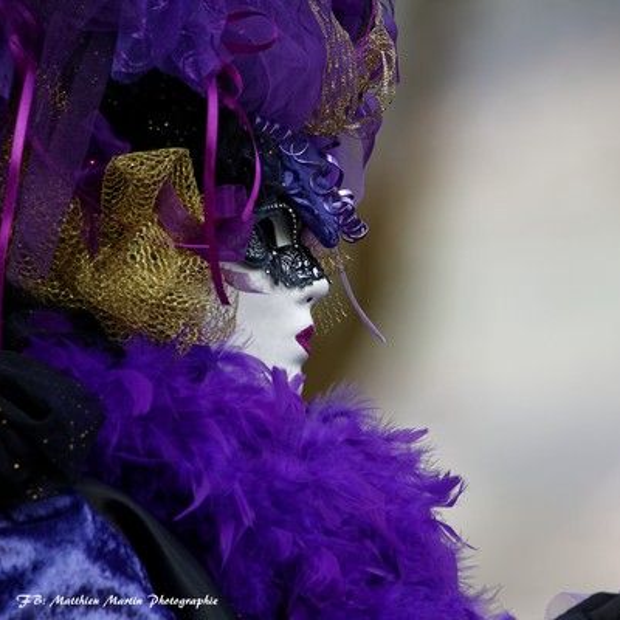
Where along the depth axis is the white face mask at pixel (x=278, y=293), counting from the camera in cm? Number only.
149
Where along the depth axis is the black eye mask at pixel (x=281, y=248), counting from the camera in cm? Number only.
151
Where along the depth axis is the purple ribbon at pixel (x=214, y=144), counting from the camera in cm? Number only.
140
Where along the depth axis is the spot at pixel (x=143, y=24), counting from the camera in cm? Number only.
138
